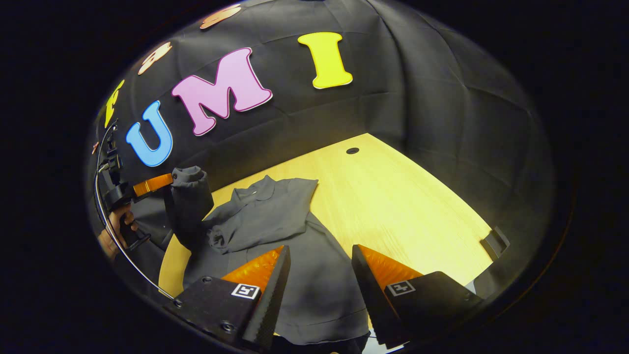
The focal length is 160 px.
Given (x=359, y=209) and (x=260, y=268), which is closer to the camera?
(x=260, y=268)

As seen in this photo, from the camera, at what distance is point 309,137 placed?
66.1 cm

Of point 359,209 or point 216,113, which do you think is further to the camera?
point 216,113

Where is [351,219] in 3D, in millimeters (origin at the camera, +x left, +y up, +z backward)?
(-84, -101, -351)

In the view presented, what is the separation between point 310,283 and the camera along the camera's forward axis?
242 millimetres

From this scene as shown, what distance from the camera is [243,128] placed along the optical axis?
548mm

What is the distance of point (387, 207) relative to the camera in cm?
33.7

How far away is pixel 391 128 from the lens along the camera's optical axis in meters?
0.65

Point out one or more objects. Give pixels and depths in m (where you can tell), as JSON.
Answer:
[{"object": "sleeve", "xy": [189, 206]}, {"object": "dark clip", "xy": [494, 241]}, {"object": "yellow wooden table", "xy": [393, 201], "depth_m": 0.344}, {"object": "dark grey collared shirt", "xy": [275, 221], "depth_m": 0.396}]

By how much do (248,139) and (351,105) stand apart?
0.46m

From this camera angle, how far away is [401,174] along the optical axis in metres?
0.41

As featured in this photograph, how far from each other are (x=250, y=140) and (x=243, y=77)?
0.30 m

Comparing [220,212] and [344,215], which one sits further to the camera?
[220,212]

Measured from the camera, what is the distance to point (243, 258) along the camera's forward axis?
0.34 meters

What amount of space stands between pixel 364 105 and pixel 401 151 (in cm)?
32.0

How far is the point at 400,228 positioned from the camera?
279mm

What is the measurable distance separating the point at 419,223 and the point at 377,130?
0.57 m

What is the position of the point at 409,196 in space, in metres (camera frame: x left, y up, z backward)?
(-0.229, -0.044, -0.334)
